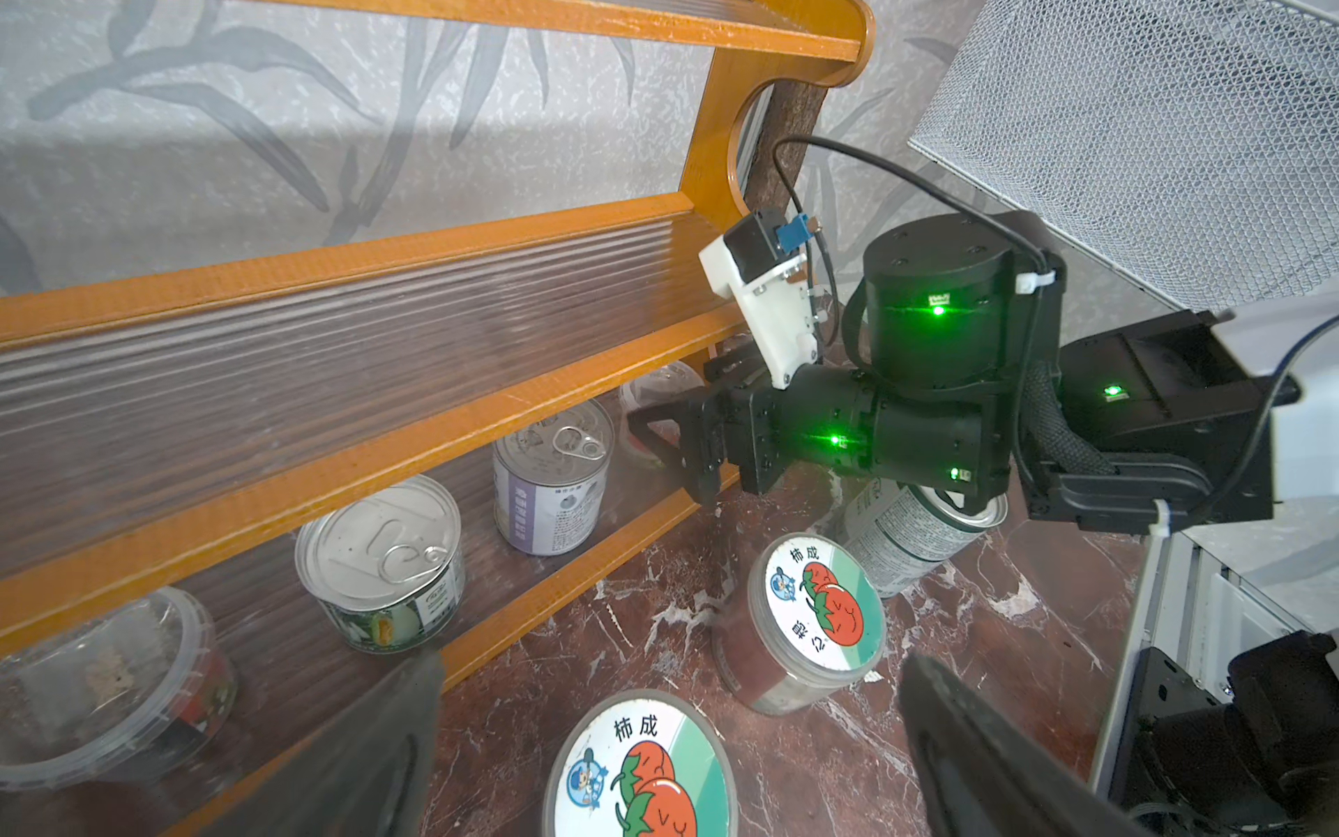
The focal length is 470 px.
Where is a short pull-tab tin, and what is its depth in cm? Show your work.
Location: (574, 443)
Opposite edges: (553, 436), (604, 448)
Size in pixels = sqrt((604 - 553)^2 + (448 - 436)^2) = 52 px
Actual size ≈ 3.3 cm
Distance = focal length * actual size / size in pixels = 470 * 3.3 / 52 = 29.8 cm
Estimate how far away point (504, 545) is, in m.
0.335
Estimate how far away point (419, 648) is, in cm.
28.4
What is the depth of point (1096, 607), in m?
0.453
